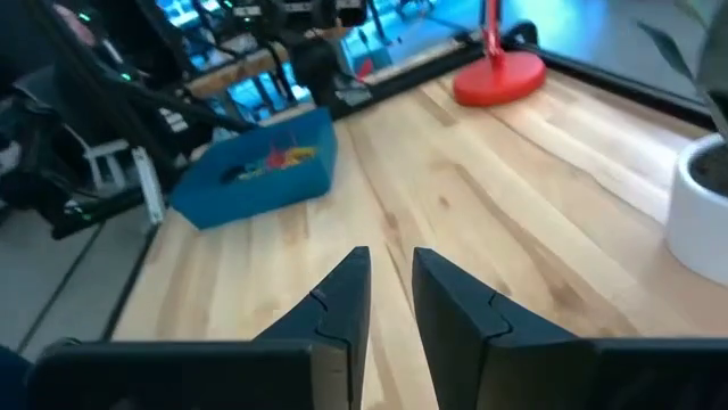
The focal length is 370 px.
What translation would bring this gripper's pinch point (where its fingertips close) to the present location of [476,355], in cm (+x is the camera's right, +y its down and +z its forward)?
(0.9, 0.8, -4.4)

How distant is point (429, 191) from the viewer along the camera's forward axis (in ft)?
1.540

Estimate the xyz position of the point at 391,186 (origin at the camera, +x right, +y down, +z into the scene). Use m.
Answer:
(0.040, -0.025, 0.507)

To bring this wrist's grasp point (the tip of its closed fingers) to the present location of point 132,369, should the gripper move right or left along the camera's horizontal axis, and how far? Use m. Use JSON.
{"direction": "left", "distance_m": 0.032}

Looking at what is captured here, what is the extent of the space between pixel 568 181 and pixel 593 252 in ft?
0.339

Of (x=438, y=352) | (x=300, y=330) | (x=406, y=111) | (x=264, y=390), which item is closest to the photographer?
(x=264, y=390)

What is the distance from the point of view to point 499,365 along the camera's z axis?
5.7 cm

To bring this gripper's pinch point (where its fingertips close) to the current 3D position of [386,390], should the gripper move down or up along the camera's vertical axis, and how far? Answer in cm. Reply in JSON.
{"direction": "down", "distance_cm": 12.9}

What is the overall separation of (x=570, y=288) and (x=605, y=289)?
0.025 m

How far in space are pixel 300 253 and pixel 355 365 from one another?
40.3cm

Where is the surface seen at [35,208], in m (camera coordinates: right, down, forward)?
(-0.646, 0.010, 0.723)

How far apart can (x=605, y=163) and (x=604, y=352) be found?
440mm

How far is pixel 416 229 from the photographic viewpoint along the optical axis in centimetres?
42.3

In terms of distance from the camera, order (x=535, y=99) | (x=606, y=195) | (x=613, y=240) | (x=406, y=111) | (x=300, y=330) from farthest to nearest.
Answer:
(x=406, y=111), (x=535, y=99), (x=606, y=195), (x=613, y=240), (x=300, y=330)

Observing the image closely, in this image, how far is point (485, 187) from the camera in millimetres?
438

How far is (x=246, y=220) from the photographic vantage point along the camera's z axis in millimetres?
572

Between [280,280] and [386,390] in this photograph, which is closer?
[386,390]

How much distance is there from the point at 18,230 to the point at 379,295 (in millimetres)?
4636

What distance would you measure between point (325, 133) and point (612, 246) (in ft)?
1.384

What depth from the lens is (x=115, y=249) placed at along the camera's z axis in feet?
8.330

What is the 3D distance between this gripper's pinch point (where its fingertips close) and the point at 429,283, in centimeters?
2.2

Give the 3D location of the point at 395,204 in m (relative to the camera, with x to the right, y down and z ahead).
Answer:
(0.042, 0.000, 0.473)

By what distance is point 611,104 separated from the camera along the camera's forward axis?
0.478 metres

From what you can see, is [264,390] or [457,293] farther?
[457,293]

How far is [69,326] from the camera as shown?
2.002 m

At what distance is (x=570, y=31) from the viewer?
2466 mm
